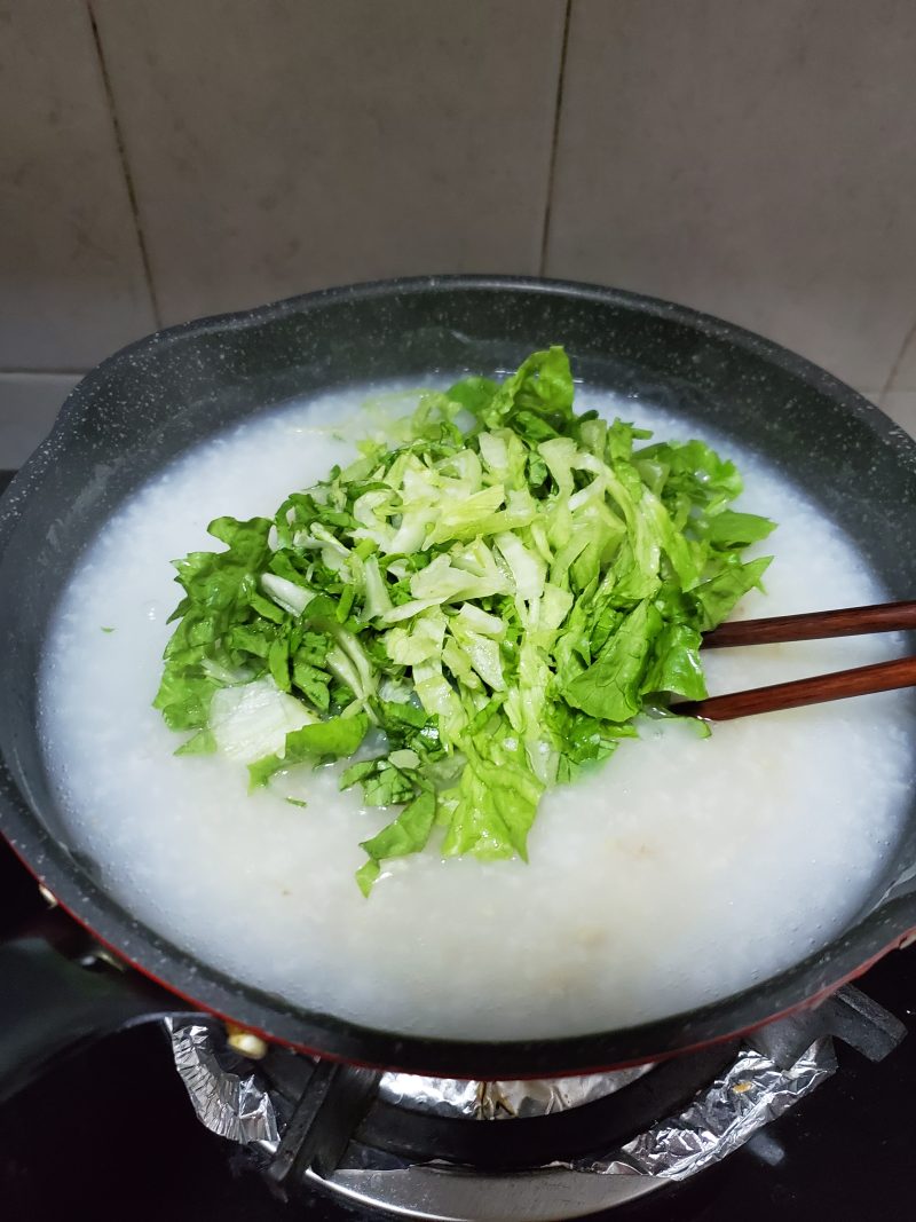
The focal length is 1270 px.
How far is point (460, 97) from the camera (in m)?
0.467
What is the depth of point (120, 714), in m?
0.418
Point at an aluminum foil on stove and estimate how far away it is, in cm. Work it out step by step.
Position in the image: (523, 1098)
Endpoints: (186, 1083), (806, 1094)
Span in pixels = sqrt((806 - 186)^2 + (1094 - 1083)^2) = 620 px
Real span: about 19.6 cm
Distance from the camera = focal length * real span / span in pixels = 1270 * 19.6 / 620 = 40.1 cm
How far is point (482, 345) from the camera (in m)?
0.505
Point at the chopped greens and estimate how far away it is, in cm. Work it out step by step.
Position in the image: (462, 612)
Endpoints: (174, 728), (740, 489)
Span in pixels = sqrt((740 - 174)^2 + (728 - 489)^2) = 614 px
Real span: about 19.8 cm
Distance from the camera = focal length * real span / span in pixels = 1270 * 19.8 / 614 = 41.0 cm
